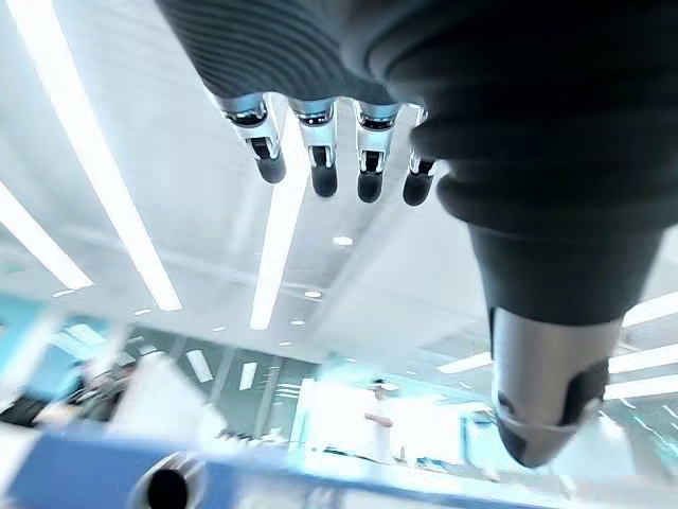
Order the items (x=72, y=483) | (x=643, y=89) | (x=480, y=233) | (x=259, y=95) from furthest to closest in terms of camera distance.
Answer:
1. (x=72, y=483)
2. (x=259, y=95)
3. (x=480, y=233)
4. (x=643, y=89)

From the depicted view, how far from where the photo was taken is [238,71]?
83 mm

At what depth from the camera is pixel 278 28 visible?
0.223 ft

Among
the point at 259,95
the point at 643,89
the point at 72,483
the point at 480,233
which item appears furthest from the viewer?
the point at 72,483

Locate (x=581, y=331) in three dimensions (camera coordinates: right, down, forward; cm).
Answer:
(4.3, 1.0, 6.0)

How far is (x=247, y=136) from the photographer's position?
0.474 feet

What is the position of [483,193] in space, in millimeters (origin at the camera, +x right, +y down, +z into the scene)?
(23, -13, 55)

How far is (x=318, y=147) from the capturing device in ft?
0.543

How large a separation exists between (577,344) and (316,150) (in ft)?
0.465

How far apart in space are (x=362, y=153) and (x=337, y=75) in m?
0.087

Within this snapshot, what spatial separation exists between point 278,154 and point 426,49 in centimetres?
12.7

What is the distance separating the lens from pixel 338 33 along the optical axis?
6.0 cm

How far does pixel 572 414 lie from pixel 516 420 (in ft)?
0.036

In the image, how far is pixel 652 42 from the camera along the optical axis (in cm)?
3.9

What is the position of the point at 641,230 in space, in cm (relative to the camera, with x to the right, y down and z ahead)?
(4.4, -0.6, 4.9)

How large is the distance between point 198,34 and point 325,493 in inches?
9.42

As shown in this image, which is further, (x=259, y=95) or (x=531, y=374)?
(x=259, y=95)

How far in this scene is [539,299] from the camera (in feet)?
0.199

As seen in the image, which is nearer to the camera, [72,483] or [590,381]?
[590,381]

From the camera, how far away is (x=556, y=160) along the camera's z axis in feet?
0.155

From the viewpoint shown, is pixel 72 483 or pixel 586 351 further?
pixel 72 483

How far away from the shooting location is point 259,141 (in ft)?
0.490
